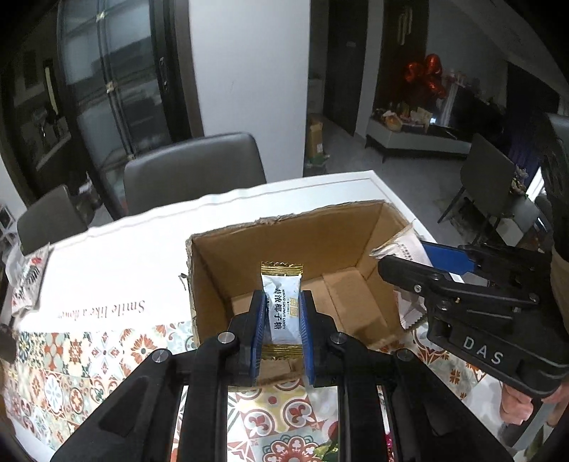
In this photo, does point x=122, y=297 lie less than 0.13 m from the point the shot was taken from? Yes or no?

no

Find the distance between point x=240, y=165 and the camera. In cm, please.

51.3 cm

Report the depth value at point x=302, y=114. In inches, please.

44.5 in

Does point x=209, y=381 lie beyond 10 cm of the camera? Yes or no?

no

